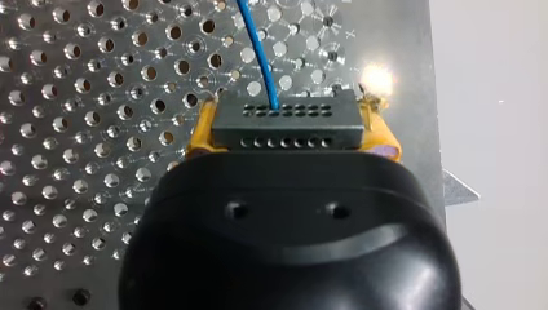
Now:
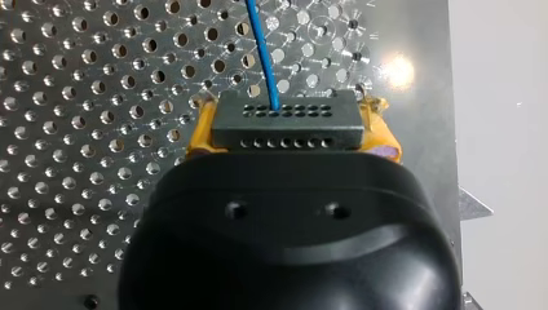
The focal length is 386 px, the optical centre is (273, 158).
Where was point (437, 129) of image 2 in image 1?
[417, 105]
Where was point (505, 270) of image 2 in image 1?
[495, 260]
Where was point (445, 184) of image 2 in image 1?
[427, 164]
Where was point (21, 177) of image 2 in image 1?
out of view
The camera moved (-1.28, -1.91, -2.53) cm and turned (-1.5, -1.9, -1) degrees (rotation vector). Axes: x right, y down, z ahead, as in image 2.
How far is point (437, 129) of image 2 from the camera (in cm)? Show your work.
Same point in image 1: (417, 105)
Lens distortion: small
With the camera's turn undone = (417, 105) rotated by (1.5, 1.9, 1) degrees = (433, 97)
Shift in y = 97 - 129 = -32 px
Pixels from centre = 97 - 158 = -61 px
Depth = (focal length * move down - pixels from centre * move ahead) / shift = (386 * (-1.91) - (-61) * (-2.53)) / (-32) = (-737.26 - 154.33) / (-32) = -891.59 / (-32) = 27.9 cm
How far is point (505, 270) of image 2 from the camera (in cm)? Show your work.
Same point in image 1: (495, 260)
Lens distortion: small
With the camera's turn undone = (495, 260) rotated by (1.5, 1.9, 1) degrees = (509, 255)
Shift in y = 255 - 270 = -15 px
Pixels from centre = 255 - 158 = 97 px
Depth = (focal length * move down - pixels from centre * move ahead) / shift = (386 * (-1.91) - 97 * (-2.53)) / (-15) = (-737.26 - (-245.41)) / (-15) = -491.85 / (-15) = 32.8 cm
